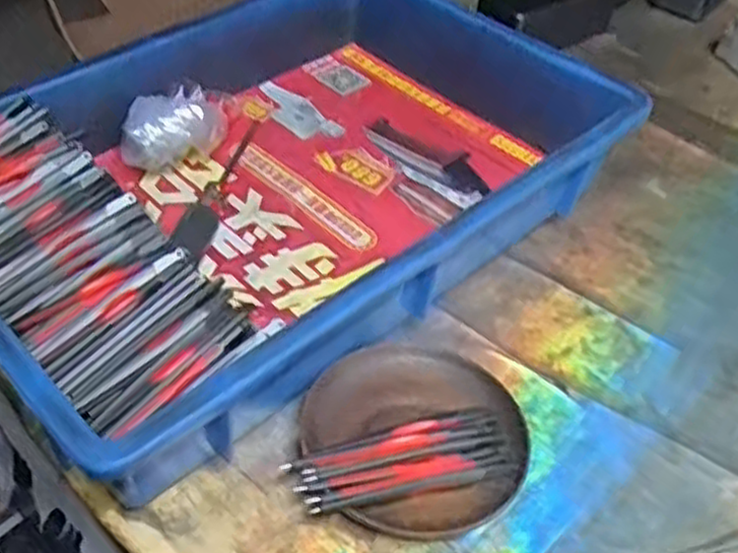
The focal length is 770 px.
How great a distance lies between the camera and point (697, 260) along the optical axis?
0.536 m

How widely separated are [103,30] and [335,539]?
799mm

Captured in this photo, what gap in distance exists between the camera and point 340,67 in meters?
0.660

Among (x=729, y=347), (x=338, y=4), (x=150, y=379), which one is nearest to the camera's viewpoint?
(x=150, y=379)

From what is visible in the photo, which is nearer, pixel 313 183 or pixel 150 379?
pixel 150 379

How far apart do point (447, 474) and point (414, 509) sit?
2.5 cm

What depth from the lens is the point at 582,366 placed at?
46.5 centimetres

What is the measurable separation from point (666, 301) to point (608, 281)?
3.6 cm

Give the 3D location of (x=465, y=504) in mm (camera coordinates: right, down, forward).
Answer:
(47, 113, 386)

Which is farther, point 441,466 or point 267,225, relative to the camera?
point 267,225

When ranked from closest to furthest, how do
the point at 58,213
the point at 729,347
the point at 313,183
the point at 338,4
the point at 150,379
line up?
the point at 150,379, the point at 58,213, the point at 729,347, the point at 313,183, the point at 338,4

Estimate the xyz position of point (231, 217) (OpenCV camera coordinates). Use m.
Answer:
(-0.093, -0.040, 0.516)

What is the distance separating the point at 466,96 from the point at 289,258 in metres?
0.258

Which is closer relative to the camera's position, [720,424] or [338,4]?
[720,424]

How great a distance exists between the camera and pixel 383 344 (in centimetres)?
45.1

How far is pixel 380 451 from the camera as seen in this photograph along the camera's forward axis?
39.1cm

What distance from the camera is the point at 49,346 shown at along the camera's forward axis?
39.0 cm

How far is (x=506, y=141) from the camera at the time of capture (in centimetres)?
61.0

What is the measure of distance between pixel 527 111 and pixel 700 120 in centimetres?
15.9

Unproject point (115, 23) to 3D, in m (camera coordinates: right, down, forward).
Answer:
(-0.327, -0.326, 0.976)

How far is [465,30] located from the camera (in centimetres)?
59.7

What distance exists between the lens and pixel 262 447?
405 mm

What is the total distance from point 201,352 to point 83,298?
7.3 cm
